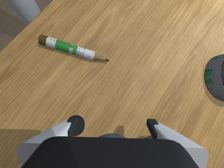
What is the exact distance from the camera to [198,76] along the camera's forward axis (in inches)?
8.42

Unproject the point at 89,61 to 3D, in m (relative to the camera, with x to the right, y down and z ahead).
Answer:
(-0.032, -0.031, 0.171)

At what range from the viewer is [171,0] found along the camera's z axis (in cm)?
21.2

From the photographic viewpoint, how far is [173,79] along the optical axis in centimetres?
20.1

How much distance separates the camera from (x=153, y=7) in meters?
0.20

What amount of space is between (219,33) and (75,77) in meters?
0.28

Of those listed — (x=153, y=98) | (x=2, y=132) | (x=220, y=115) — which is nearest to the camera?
(x=2, y=132)

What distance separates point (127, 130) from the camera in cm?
17.6

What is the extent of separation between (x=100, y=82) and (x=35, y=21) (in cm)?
11.6

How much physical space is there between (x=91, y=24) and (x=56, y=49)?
0.06m

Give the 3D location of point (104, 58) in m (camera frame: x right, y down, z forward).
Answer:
(-0.011, -0.035, 0.167)

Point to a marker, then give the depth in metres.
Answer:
[69,48], 0.154 metres

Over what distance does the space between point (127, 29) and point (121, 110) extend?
0.12m

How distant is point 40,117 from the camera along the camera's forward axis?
0.15m

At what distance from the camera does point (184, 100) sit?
7.99 inches

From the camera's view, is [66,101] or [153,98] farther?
[153,98]

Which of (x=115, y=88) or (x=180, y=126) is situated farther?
(x=180, y=126)

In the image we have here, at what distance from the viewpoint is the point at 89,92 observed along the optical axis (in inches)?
6.60

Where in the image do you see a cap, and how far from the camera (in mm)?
(79, 126), 148 mm
